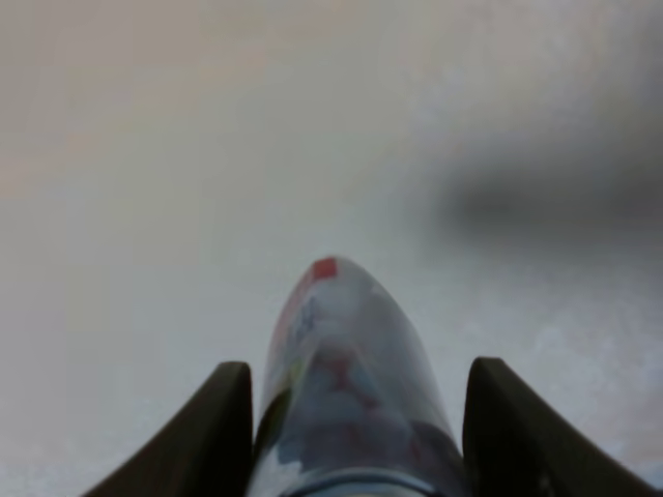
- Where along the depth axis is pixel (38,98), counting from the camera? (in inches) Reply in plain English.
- In camera coordinates, pixel (38,98) has a depth of 9.4 inches.
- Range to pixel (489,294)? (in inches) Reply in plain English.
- The distance from the camera to pixel (489,294) is 10.0 inches.
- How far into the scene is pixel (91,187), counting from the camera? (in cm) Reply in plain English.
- Pixel (91,187) is at a depth of 24.8 centimetres.
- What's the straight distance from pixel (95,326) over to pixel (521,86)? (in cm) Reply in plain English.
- Taking depth into account, pixel (95,326) and pixel (521,86) are 19.2 centimetres apart.
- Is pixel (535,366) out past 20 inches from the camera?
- no
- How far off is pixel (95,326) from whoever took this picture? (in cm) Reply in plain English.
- In this image, the depth of pixel (95,326) is roughly 25.5 centimetres.
